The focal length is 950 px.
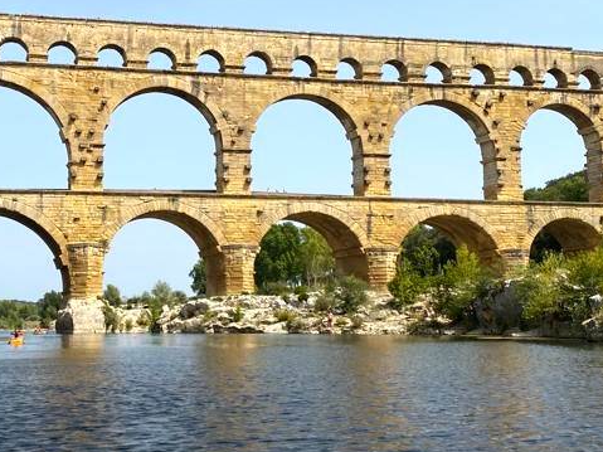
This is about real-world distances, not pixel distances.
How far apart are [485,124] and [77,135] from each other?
16148mm

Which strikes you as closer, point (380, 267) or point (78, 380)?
point (78, 380)

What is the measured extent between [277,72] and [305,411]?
27.2 metres

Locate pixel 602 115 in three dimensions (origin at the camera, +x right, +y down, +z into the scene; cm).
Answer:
(1226, -458, 4012)

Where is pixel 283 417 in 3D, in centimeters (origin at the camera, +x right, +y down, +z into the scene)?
(-19, 189, 952)

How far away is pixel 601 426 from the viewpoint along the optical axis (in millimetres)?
8989

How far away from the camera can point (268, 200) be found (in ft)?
113

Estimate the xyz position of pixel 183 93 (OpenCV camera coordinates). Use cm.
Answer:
(-439, -490, 3471)

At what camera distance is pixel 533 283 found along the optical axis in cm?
2954

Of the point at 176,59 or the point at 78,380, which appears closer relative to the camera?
the point at 78,380

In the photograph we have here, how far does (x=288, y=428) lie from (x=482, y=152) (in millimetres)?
31420

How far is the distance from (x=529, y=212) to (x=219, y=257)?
12.3 metres

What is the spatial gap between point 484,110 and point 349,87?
5.68m

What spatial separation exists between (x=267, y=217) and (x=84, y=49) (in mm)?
9016

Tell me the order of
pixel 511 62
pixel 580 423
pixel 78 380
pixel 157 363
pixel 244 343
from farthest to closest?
pixel 511 62, pixel 244 343, pixel 157 363, pixel 78 380, pixel 580 423

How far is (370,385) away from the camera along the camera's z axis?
12702mm

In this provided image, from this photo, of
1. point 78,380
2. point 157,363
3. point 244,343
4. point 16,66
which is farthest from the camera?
point 16,66

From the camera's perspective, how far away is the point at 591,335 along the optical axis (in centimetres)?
2536

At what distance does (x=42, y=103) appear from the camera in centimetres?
3302

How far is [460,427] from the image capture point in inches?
353

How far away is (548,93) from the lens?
130ft

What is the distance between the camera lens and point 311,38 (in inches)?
1441

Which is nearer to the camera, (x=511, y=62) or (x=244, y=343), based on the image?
(x=244, y=343)
